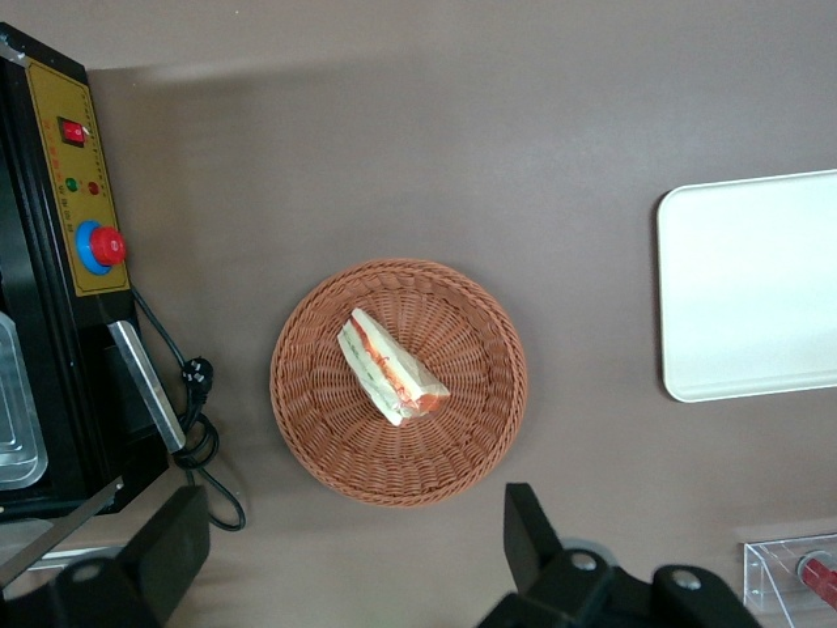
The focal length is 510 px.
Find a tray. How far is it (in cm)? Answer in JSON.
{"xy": [752, 288], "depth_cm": 61.8}
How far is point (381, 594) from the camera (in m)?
0.679
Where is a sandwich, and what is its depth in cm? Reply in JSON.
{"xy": [387, 366], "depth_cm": 53.2}
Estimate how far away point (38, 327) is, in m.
0.468
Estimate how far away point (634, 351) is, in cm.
63.2
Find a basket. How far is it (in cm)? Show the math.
Location: (314, 432)
Endpoints: (270, 382), (527, 382)
Span in pixels = 527 - 270 = 257 px
True span ≈ 29.4 cm
Depth = focal length * true span / span in pixels = 510 * 29.4 / 257 = 58.3 cm
